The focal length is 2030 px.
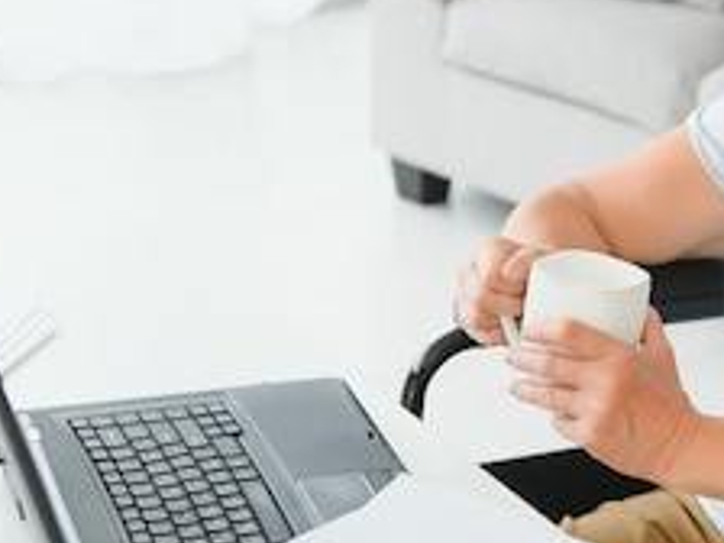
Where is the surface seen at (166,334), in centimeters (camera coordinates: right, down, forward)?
(-16, 5, 172)

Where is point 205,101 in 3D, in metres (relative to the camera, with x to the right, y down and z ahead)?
(-0.33, -0.36, 4.36)

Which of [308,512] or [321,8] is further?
[321,8]

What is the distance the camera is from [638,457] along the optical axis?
1.40m

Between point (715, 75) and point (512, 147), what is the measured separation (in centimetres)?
48

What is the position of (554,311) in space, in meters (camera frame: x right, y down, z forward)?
(0.13, 0.03, 1.39)

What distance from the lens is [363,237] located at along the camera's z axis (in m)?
3.64

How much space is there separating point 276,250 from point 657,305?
185 centimetres

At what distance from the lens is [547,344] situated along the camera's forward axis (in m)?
1.38

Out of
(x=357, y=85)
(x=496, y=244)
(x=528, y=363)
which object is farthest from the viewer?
(x=357, y=85)

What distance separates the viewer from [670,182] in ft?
5.91

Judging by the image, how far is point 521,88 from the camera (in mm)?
3559

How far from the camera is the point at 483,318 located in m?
1.67

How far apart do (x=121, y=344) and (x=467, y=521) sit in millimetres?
419

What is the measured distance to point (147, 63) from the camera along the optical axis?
4513 millimetres

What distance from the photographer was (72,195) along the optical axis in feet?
12.4

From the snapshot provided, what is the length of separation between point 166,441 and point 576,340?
33 centimetres

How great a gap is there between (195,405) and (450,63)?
7.05ft

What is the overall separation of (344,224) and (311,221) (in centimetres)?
6

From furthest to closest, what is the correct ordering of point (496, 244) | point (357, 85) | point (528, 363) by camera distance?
point (357, 85)
point (496, 244)
point (528, 363)

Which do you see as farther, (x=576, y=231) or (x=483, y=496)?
(x=576, y=231)

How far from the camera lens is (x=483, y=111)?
11.9 feet

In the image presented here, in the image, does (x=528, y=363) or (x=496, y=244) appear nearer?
(x=528, y=363)
